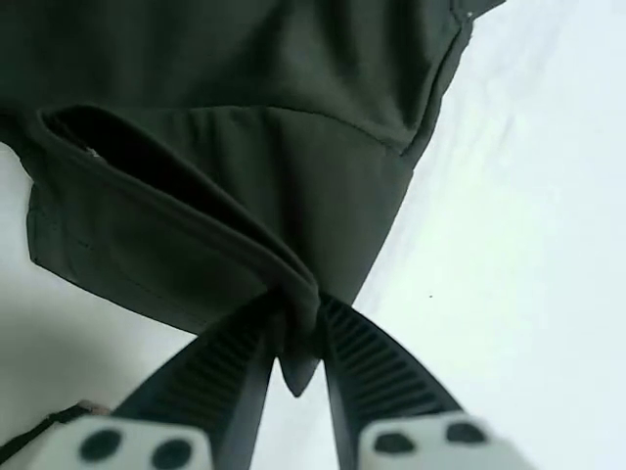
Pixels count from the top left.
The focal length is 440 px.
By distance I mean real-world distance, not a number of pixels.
- point-to-point distance the spot at pixel [512, 211]–the spot at pixel [431, 110]: 0.063 m
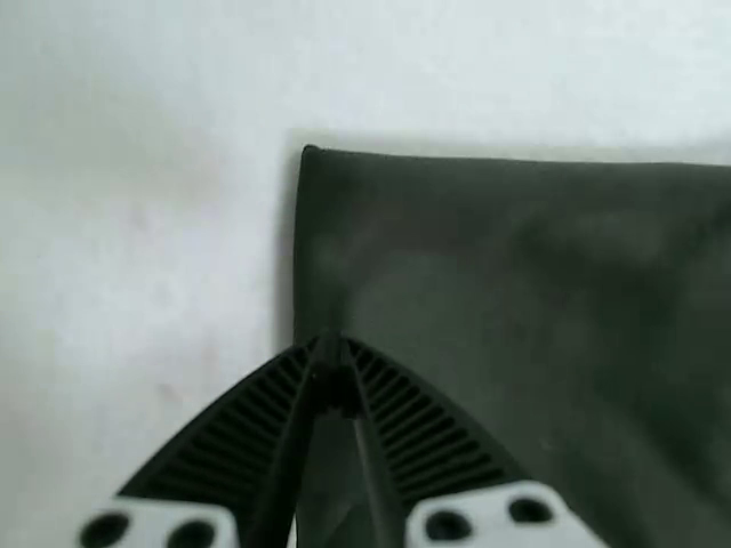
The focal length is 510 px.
- point-to-point distance the spot at pixel [271, 256]–the spot at pixel [359, 159]: 0.044 m
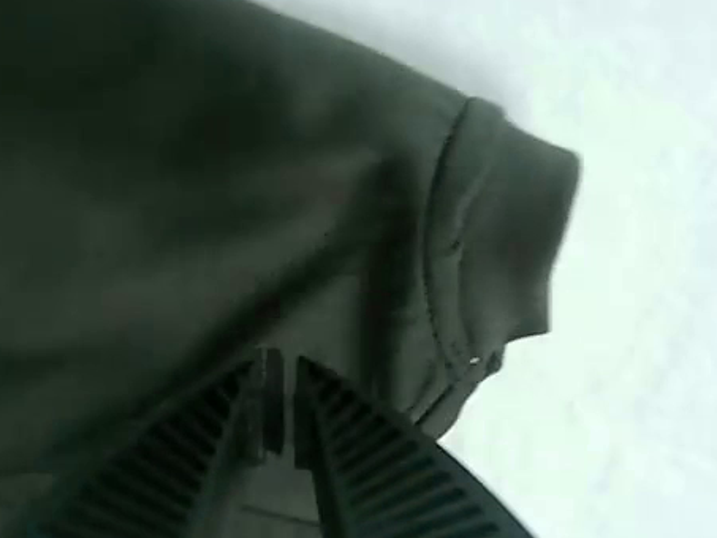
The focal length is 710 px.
- point-to-point distance the spot at pixel [504, 121]–the spot at pixel [538, 306]: 0.046 m
